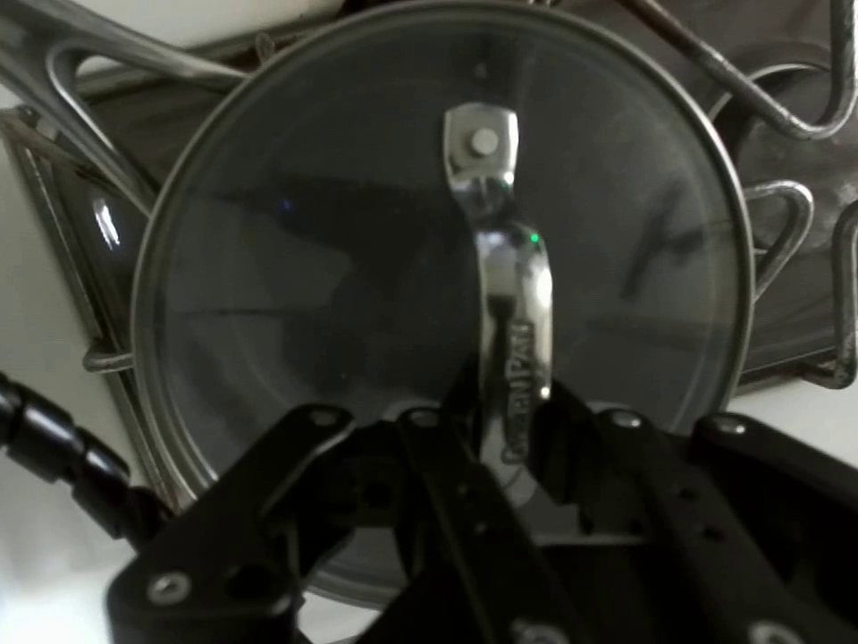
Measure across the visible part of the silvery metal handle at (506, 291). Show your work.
Real size ≈ 8.2 cm
Opposite edges: (483, 104), (527, 454)
Apparent size = sqrt((527 - 483)^2 + (454 - 104)^2) = 353 px
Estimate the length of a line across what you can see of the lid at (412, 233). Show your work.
Real size ≈ 16.5 cm
Opposite edges: (139, 268), (739, 192)
Apparent size = sqrt((739 - 139)^2 + (268 - 192)^2) = 605 px
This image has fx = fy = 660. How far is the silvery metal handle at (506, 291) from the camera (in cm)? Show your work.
Depth = focal length * real size / apparent size = 660 * 8.2 / 353 = 15.3 cm
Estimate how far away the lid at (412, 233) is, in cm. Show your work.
Depth = focal length * real size / apparent size = 660 * 16.5 / 605 = 18.0 cm
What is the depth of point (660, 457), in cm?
11.0
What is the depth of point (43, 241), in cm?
29.0
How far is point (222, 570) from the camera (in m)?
0.087
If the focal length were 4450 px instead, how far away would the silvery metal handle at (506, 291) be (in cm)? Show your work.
Depth = focal length * real size / apparent size = 4450 * 8.2 / 353 = 103.4 cm
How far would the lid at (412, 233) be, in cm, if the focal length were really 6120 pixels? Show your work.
Depth = focal length * real size / apparent size = 6120 * 16.5 / 605 = 166.9 cm
